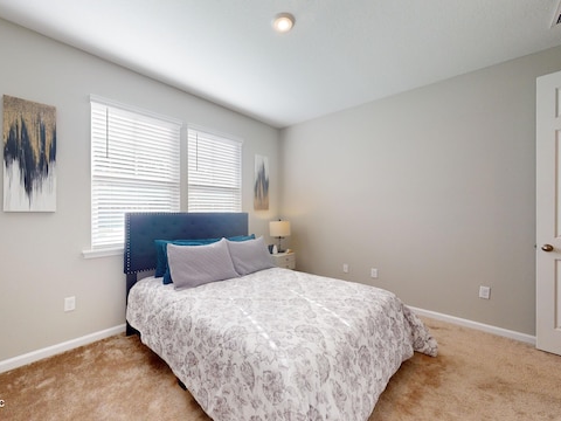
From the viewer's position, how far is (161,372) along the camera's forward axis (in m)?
1.91

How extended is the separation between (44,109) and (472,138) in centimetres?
394

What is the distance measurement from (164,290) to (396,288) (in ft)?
8.68

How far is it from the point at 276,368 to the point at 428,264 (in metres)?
2.51

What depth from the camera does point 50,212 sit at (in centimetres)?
207

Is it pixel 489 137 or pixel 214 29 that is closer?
pixel 214 29

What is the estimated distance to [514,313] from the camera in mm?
2557

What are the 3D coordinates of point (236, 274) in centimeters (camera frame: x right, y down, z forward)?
(-44, 62, 254)

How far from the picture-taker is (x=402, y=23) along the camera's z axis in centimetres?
204

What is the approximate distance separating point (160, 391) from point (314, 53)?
292cm

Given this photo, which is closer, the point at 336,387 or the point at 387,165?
the point at 336,387

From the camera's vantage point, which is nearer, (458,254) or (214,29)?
(214,29)

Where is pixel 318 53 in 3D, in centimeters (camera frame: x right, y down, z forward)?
(33, -141, 237)

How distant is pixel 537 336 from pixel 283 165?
11.6 feet

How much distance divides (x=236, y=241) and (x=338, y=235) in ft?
5.09

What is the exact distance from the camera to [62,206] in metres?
2.15

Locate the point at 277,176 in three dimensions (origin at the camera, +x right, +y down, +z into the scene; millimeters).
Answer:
(-68, -586, 4443)

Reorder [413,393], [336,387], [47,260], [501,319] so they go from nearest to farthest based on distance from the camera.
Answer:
[336,387]
[413,393]
[47,260]
[501,319]

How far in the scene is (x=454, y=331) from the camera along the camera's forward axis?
2.68m

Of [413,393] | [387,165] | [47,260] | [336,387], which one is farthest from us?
[387,165]

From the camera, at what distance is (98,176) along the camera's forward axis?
2.38 m

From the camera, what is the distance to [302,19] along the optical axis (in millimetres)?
1949

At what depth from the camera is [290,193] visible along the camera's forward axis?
4327mm
